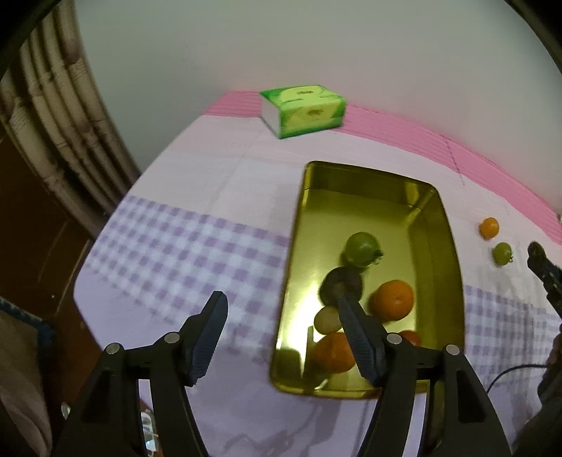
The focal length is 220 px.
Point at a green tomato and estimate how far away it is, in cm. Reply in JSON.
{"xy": [361, 249], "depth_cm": 19.9}
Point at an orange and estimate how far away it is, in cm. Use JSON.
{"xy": [391, 302], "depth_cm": 17.1}
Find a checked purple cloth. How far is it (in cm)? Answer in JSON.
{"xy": [167, 256], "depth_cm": 23.2}
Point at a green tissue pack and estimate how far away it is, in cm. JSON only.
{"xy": [293, 111], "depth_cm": 30.3}
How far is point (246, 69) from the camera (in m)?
0.41
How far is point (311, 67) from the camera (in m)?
0.37
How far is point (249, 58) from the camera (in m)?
0.38
